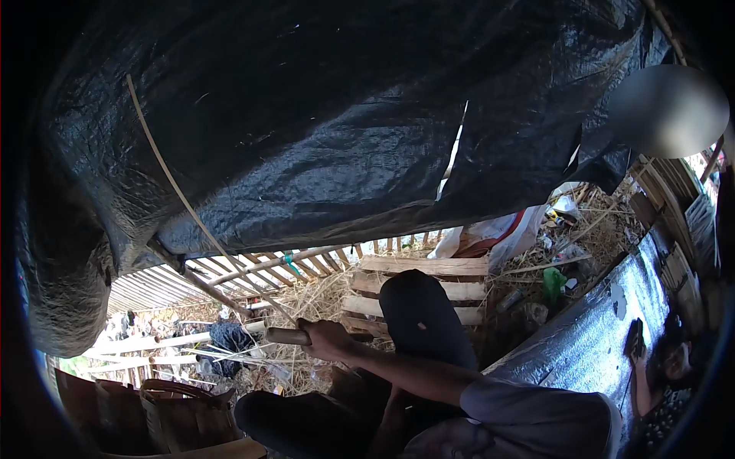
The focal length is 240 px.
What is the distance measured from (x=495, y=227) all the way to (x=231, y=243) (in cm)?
105.8

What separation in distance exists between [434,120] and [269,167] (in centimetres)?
38.6

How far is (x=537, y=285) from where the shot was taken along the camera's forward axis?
1.118 m

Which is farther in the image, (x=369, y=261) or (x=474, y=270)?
(x=369, y=261)

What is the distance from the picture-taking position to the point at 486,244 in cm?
105.5

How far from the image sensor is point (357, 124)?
43.5 centimetres

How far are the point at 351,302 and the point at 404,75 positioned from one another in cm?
86.9

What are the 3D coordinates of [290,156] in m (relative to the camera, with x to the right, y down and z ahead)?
(-0.195, -0.157, 0.492)

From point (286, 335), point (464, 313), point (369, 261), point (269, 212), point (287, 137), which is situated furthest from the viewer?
point (369, 261)

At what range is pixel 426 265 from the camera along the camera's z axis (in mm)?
1043

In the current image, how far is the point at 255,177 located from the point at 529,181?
0.767 meters

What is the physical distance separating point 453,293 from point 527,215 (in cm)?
51.0

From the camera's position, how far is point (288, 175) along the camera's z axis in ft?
1.674

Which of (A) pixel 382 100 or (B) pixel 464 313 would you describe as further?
(B) pixel 464 313

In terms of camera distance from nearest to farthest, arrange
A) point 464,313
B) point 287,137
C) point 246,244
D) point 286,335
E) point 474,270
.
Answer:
point 286,335 → point 287,137 → point 246,244 → point 464,313 → point 474,270

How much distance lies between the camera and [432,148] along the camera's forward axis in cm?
42.7

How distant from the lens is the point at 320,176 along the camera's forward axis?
19.30 inches

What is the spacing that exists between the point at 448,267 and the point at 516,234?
0.383 meters

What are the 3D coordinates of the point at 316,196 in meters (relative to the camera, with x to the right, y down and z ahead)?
(-0.133, -0.065, 0.511)

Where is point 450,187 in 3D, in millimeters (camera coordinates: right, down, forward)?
(164, -83, 497)

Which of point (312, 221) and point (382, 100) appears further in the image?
point (312, 221)

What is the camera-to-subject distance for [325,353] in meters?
0.384

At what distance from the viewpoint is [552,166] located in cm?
54.9
